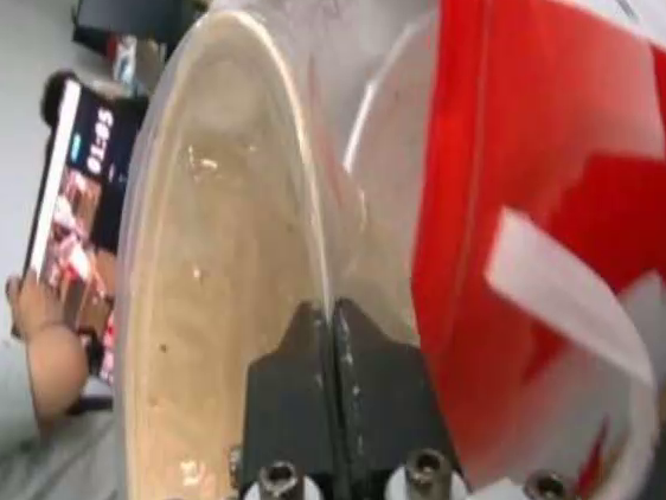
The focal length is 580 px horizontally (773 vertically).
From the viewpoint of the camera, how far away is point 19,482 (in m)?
0.754

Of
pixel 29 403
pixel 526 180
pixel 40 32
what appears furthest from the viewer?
pixel 40 32

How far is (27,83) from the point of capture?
4.428 metres

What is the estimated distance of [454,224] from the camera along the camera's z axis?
0.789 ft

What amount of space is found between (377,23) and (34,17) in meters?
5.469

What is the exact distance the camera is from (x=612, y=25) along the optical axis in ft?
0.940

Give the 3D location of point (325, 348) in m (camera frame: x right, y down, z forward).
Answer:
(-0.002, 0.017, 0.132)

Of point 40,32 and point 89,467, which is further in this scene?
point 40,32

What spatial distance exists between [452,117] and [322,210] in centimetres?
10.7

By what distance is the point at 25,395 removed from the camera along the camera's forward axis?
0.736 meters

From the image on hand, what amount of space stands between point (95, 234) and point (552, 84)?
126.9 centimetres

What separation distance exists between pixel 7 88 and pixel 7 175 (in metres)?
0.812

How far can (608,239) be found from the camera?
0.283 m

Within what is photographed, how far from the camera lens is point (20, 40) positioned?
4.679 m

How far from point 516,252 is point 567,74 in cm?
6.6

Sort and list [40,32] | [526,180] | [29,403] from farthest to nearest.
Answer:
[40,32], [29,403], [526,180]

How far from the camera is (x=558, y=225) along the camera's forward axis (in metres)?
0.266

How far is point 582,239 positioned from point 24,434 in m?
0.741

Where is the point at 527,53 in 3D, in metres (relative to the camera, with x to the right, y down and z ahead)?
(0.082, -0.062, 0.256)

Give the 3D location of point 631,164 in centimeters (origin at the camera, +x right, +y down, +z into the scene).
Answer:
(13.8, -2.9, 28.2)

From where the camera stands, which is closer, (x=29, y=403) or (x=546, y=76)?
(x=546, y=76)

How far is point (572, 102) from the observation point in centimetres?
26.3
